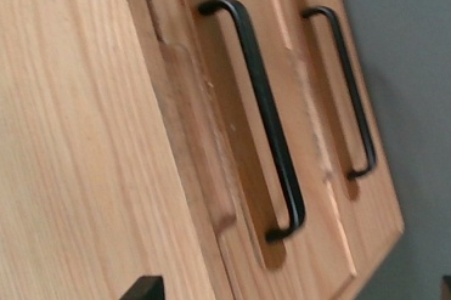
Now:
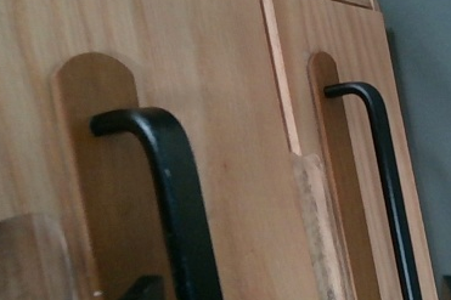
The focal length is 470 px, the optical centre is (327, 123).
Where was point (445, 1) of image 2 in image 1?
out of view
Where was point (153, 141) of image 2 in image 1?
[229, 15]
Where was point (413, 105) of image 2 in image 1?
[360, 38]
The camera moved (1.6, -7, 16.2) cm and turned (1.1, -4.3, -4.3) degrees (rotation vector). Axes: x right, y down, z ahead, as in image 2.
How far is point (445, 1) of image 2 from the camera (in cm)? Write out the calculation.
Same point in image 1: out of view, so can't triangulate
Estimated depth: about 36.5 cm
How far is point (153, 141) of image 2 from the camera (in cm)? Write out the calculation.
Same point in image 1: (229, 15)
Lens distortion: small
With the camera's turn undone = (229, 15) rotated by (-1.1, 4.3, 4.3) degrees = (273, 20)
Shift in y = 20 - 141 = -121 px
Pixels from centre = 20 - 123 = -103 px
Depth = (focal length * move down - pixels from centre * move ahead) / shift = (470 * (-7) - (-103) * 16.2) / (-121) = (-3290 - (-1668.6)) / (-121) = -1621.4 / (-121) = 13.4 cm
